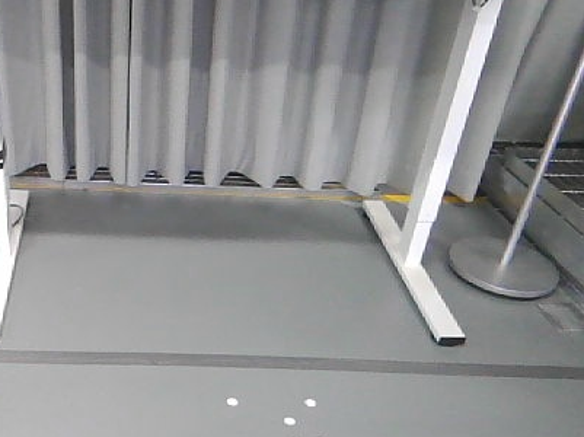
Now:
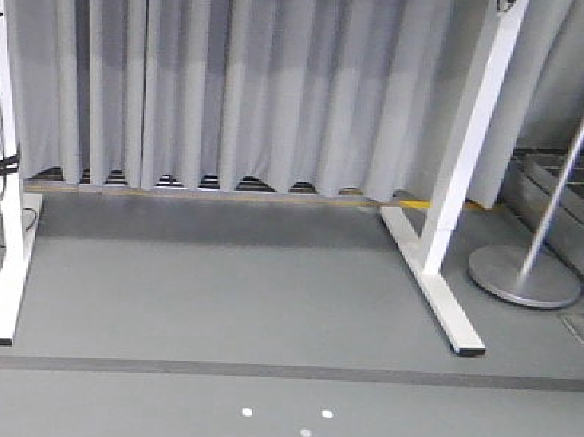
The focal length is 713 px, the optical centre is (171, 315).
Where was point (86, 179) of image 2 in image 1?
[72, 176]
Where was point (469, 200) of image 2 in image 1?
[449, 193]
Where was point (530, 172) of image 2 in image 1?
[510, 165]
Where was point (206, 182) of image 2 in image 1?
[191, 178]
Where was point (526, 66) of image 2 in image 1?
[503, 61]
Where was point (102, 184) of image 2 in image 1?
[88, 180]
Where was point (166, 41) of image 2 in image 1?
[150, 38]
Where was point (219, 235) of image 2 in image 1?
[204, 230]
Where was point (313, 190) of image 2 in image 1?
[297, 184]
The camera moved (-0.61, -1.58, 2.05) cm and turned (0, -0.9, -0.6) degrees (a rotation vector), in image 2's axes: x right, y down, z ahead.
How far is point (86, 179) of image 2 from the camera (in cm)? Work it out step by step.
Match in image 1: (72, 176)
Lens distortion: small
Without the rotation = (72, 176) rotated by (0, 0.9, 0.6) degrees = (85, 175)
Shift in y = 175 - 179 = -4 px, too small to triangulate
Depth by eye ≈ 215.3 cm
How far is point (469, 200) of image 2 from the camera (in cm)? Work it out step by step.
Match in image 1: (449, 193)
Lens distortion: small
Without the rotation = (449, 193) rotated by (0, 0.9, 0.6) degrees = (463, 195)
Shift in x = 463 - 469 = -6 px, too small to triangulate
Depth by eye ≈ 223.8 cm
